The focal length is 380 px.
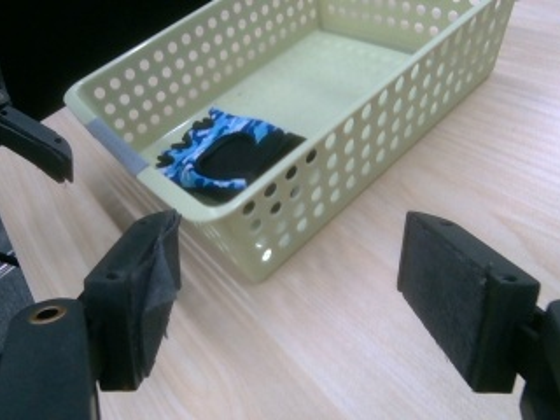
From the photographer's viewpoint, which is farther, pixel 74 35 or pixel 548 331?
pixel 74 35

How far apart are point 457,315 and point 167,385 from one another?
7.22 inches

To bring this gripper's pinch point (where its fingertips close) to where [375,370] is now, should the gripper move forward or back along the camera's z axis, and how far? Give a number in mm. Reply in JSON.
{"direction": "forward", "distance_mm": 86}

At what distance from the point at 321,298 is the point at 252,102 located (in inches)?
8.46

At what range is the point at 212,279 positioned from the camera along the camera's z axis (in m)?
0.251

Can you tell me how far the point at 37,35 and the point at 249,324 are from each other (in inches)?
40.13

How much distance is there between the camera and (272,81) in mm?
383

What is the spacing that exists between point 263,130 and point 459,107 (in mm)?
155

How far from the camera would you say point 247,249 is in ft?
0.682

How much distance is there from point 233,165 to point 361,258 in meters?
0.112

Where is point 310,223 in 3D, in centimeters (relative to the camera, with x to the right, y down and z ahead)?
(1.9, 0.8, 24.0)

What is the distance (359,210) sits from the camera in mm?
263

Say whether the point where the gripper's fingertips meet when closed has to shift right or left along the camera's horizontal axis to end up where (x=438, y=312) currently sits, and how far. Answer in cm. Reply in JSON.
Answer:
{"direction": "right", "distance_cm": 3.5}

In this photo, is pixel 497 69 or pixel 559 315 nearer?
pixel 559 315

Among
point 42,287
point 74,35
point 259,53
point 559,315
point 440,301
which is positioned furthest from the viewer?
point 74,35

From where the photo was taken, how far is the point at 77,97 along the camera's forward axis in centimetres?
28.2

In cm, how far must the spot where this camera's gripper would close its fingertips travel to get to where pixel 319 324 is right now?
12.3

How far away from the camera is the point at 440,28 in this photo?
33.7 cm

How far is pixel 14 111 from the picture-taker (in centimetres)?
17.4

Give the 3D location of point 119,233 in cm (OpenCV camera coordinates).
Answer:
(-12.8, 1.9, 29.5)

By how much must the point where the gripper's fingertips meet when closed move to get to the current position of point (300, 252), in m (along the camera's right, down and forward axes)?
(0.012, 0.022, 0.138)

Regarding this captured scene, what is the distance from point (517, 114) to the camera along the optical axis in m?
0.291

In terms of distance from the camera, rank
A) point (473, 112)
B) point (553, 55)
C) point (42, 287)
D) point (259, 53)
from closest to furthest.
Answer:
point (42, 287) → point (473, 112) → point (553, 55) → point (259, 53)

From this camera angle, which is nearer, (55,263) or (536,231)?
(536,231)

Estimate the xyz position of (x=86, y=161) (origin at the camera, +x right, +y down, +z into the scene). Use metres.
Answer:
(-0.192, -0.048, 0.365)

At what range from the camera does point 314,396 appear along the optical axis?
196mm

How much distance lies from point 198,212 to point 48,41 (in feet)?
3.323
